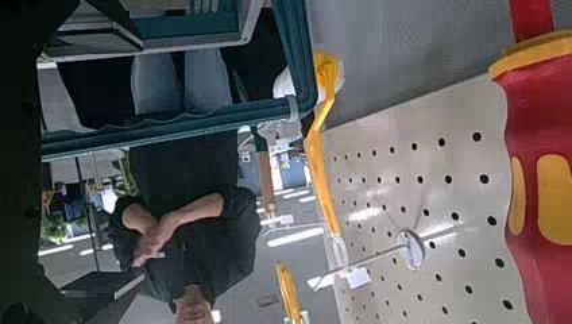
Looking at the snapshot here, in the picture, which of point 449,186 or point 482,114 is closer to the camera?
point 482,114

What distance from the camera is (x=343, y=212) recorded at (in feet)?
1.290

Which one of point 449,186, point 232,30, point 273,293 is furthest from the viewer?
point 273,293

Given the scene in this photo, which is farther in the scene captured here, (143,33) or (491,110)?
(143,33)

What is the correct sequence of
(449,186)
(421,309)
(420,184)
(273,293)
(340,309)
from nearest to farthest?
(449,186) < (420,184) < (421,309) < (340,309) < (273,293)

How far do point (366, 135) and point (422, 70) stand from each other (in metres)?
0.082

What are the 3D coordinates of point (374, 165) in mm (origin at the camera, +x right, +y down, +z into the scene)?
(91, 0, 309)

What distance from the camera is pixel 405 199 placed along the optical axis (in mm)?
272

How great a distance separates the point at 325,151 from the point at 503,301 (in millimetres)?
257

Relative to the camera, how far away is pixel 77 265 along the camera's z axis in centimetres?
468.9

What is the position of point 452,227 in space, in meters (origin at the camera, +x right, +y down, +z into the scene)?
(0.128, 0.048, 0.227)

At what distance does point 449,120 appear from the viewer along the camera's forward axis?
213 millimetres

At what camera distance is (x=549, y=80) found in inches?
3.32

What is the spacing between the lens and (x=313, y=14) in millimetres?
450

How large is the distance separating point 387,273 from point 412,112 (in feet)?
0.591

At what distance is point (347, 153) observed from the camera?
14.00 inches

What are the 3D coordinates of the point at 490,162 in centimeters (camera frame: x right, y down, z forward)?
(13.2, -0.2, 18.9)

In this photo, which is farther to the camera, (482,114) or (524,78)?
(482,114)

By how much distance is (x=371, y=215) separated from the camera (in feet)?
1.081

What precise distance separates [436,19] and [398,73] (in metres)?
0.063

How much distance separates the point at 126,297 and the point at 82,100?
1.435 metres

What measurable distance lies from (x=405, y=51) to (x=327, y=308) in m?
3.502

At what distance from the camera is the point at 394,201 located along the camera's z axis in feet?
0.944
